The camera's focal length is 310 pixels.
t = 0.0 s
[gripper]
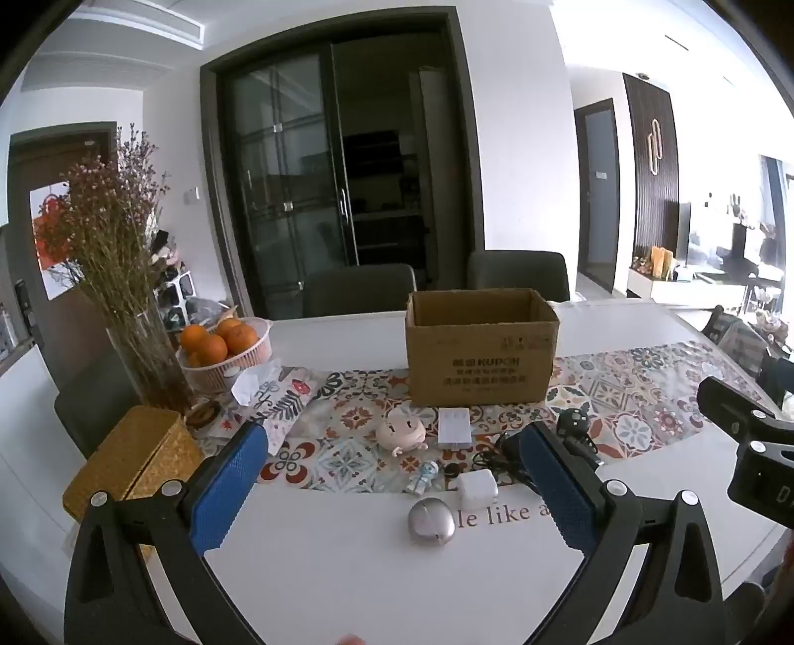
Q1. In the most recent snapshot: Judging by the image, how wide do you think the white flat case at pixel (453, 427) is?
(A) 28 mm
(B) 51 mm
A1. (B) 51 mm

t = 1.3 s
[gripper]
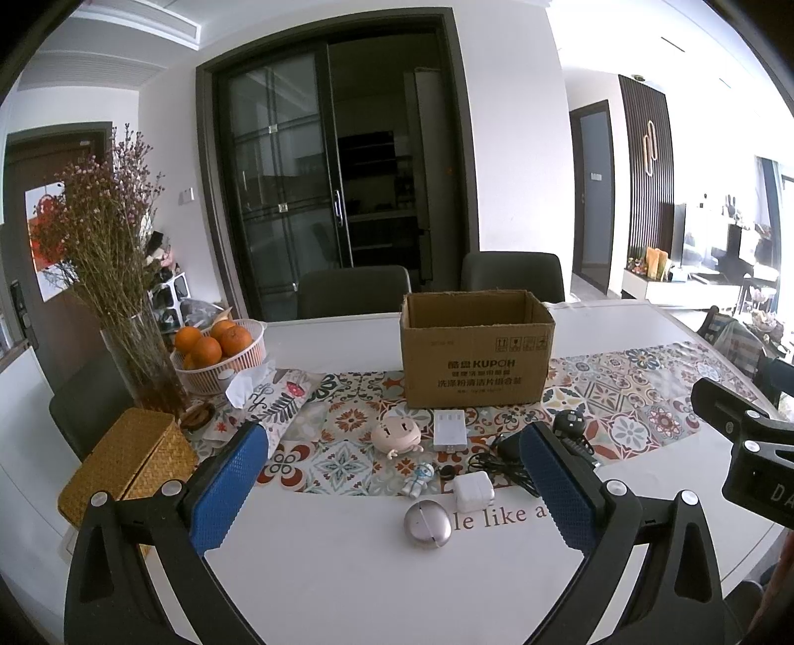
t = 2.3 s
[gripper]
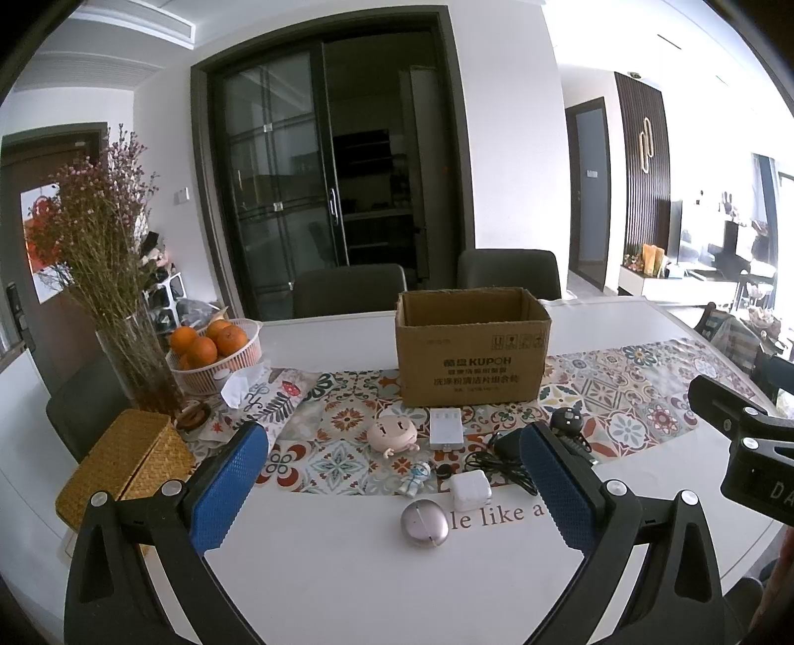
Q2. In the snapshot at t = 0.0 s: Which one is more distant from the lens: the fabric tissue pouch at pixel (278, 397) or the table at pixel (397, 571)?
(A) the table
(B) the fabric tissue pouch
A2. (B) the fabric tissue pouch

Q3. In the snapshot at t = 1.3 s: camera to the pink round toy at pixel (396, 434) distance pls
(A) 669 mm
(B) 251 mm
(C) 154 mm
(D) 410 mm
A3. (D) 410 mm

